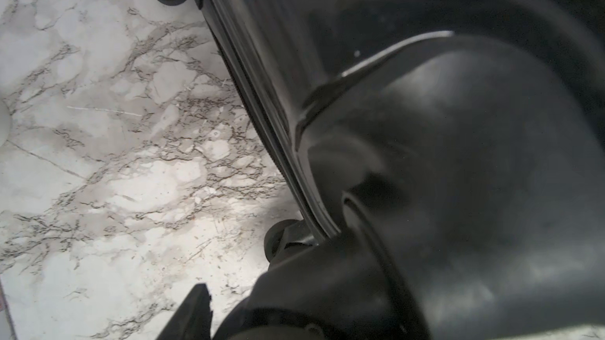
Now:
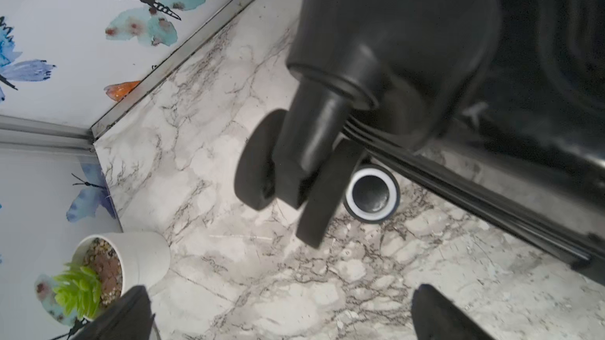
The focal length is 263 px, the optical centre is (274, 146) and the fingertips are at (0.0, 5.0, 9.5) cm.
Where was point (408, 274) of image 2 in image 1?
[265, 154]
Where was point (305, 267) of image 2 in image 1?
[172, 145]
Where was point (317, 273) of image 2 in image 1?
[183, 151]
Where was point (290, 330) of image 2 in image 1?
[146, 206]
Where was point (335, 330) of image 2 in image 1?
[192, 205]
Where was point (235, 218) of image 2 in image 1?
[102, 90]
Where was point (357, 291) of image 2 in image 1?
[219, 169]
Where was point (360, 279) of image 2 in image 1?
[223, 158]
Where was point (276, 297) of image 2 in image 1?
[136, 174]
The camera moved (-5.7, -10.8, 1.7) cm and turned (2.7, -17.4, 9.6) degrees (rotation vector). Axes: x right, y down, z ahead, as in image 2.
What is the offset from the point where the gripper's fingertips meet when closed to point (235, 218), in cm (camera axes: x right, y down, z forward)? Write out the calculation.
Same point in image 1: (102, 90)
Lens distortion: small, but non-square pixels can throw off triangulation
Depth ≈ 34.5 cm
Right of the camera ≈ -5.0 cm
Down from the camera ≈ 8.8 cm
Offset = (right, down, depth) - fingertips = (-5.0, 8.8, 34.5) - (0.0, 5.0, 9.5) = (-5.0, 3.8, 25.0) cm
Between the fingers? no
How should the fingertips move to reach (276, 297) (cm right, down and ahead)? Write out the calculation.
Same point in image 1: (136, 174)
Lens distortion: small, but non-square pixels can throw off triangulation
Depth ≈ 31.9 cm
Right of the camera ≈ 0.3 cm
Down from the camera ≈ 17.1 cm
Offset = (right, down, depth) - fingertips = (0.3, 17.1, 31.9) - (0.0, 5.0, 9.5) = (0.3, 12.1, 22.4) cm
Between the fingers? no
